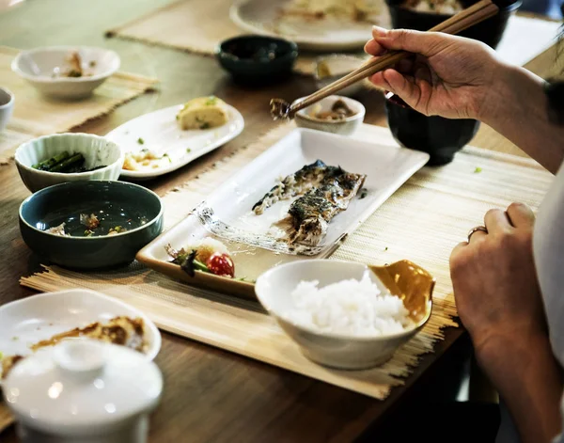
- Could you tell me how long the ceramic lid is in the real world in cm?
- roughly 8.8 cm
- How much does the dark ceramic bowl at (108, 213) measure along its longest side in cm?
- roughly 11.0 cm
- which is deeper the ceramic lid or the white rectangular plate at (267, 174)
- the white rectangular plate
